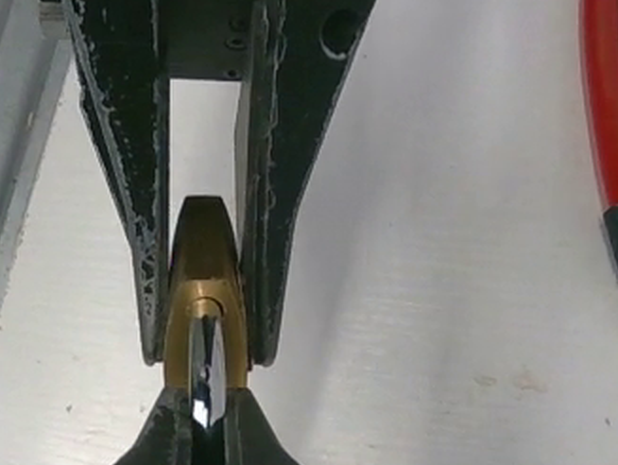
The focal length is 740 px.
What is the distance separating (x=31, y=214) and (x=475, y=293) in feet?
0.591

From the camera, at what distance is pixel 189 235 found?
6.35 inches

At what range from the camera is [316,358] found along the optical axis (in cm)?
26.6

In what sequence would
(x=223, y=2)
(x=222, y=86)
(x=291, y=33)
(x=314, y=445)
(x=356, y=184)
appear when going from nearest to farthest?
(x=291, y=33), (x=223, y=2), (x=314, y=445), (x=356, y=184), (x=222, y=86)

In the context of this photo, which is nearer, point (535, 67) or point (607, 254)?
point (607, 254)

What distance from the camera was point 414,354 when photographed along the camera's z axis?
10.37 inches

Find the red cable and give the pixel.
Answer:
(613,48)

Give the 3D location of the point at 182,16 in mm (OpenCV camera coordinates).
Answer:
(-30, -50, 175)

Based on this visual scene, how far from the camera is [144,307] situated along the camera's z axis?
0.162 metres

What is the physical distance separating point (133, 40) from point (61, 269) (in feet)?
0.569

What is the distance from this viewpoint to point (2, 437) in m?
0.264

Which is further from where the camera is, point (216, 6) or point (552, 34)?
point (552, 34)

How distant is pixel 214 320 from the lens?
0.145 meters

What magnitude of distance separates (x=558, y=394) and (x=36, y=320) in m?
0.195

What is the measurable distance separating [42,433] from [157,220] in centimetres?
15.2

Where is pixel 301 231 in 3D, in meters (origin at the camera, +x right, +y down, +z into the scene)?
(-0.004, 0.000, 0.285)

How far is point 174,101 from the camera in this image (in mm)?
313

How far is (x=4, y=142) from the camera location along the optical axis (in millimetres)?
318
